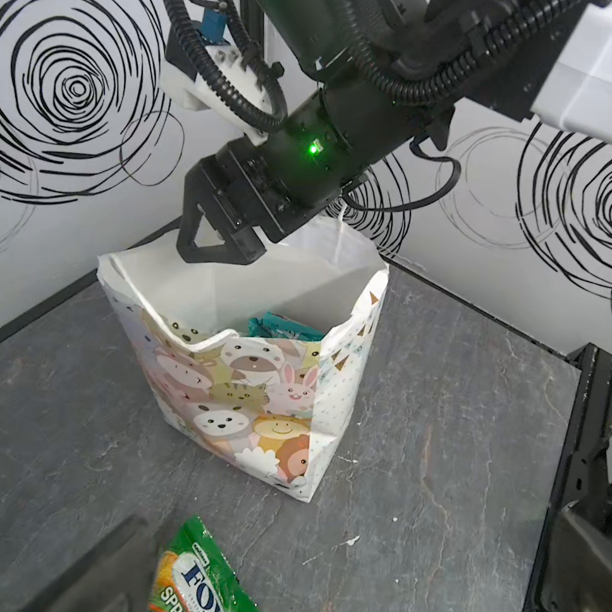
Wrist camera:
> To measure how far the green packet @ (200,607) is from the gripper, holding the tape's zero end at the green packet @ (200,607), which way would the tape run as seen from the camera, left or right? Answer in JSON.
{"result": "right"}
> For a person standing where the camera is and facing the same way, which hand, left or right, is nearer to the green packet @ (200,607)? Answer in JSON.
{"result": "left"}
